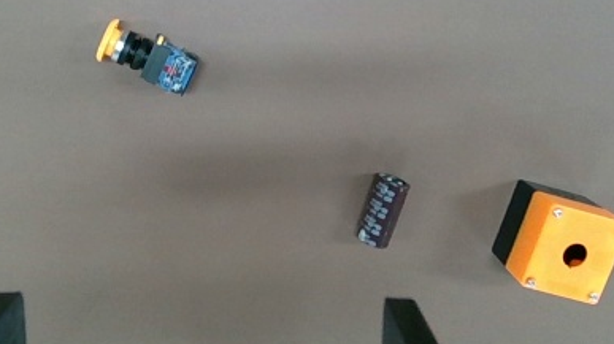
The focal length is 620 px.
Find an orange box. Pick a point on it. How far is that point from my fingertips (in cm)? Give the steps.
Where the fingertips would meet: pixel (209, 312), depth ≈ 16.4 cm
Orange box: pixel (560, 241), depth ≈ 51.1 cm
Ahead = object depth - fingertip depth = 51.1 - 16.4 = 34.7 cm
Right of the fingertips ≈ 27.1 cm
Down from the fingertips ≈ 6.8 cm
Total distance = √(ahead² + right² + down²) = √(34.7² + 27.1² + 6.8²) = 44.6 cm
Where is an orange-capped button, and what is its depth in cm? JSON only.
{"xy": [145, 61], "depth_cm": 51.0}
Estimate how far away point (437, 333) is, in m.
0.593
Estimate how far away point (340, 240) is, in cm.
57.0
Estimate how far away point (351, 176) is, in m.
0.559
